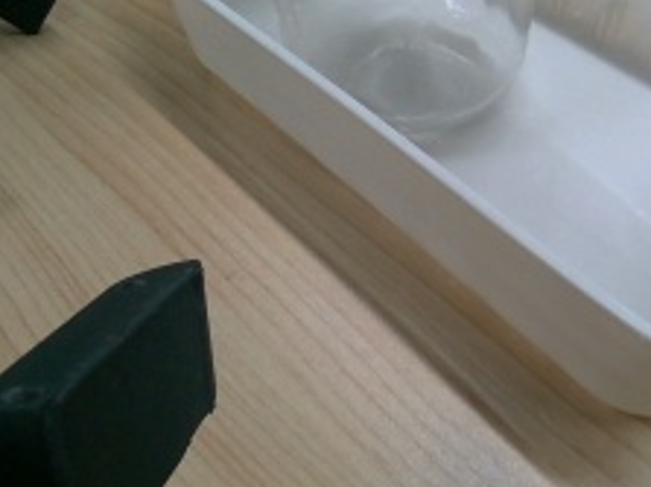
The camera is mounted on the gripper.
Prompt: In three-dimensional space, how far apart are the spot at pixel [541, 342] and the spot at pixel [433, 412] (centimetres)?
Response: 3.3 cm

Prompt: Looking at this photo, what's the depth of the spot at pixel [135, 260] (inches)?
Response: 8.0 in

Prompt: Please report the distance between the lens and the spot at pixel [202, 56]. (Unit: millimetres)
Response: 236 mm

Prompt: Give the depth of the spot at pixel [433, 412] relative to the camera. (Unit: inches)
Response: 6.3 in

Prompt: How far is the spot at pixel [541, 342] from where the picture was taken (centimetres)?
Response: 15.3 cm

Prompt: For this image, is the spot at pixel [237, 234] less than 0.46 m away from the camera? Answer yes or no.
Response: Yes

